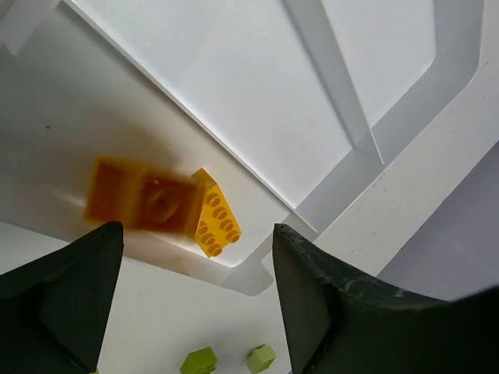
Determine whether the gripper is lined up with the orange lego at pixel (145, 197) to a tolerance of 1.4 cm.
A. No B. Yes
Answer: A
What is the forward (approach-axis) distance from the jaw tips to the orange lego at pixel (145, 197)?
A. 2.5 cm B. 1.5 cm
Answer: A
